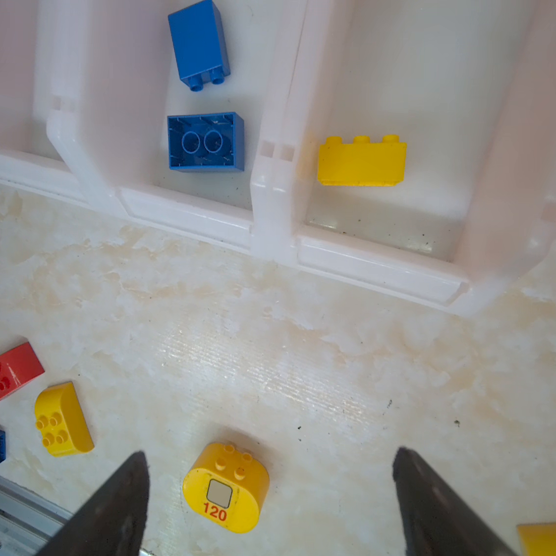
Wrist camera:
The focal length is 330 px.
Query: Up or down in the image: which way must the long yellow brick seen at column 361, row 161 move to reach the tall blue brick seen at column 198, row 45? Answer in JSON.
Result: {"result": "up"}
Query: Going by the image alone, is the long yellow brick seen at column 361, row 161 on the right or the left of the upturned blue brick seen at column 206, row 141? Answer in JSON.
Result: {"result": "right"}
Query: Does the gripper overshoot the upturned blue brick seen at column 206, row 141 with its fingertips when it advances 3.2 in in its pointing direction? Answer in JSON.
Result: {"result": false}
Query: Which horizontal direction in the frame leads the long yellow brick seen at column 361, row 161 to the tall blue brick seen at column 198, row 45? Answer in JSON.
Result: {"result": "left"}
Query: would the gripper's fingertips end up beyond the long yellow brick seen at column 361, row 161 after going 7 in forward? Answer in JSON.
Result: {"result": true}
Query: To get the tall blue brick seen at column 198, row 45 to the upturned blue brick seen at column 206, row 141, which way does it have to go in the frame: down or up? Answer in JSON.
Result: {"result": "down"}
